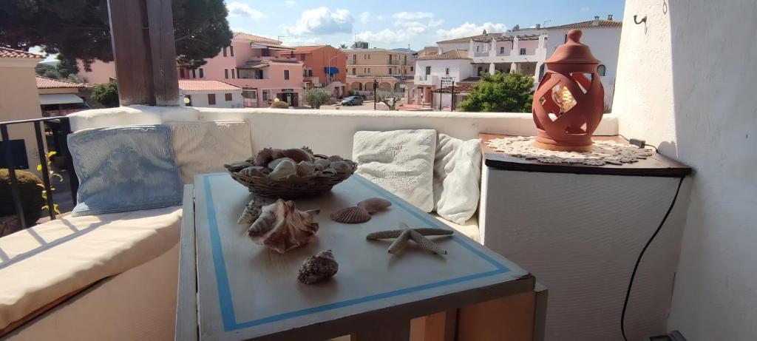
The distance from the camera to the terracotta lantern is 5 feet.
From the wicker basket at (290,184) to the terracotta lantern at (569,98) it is 3 feet.
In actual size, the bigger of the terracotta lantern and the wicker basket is the terracotta lantern.
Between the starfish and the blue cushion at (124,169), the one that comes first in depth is the starfish.
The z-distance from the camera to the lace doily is 4 feet.
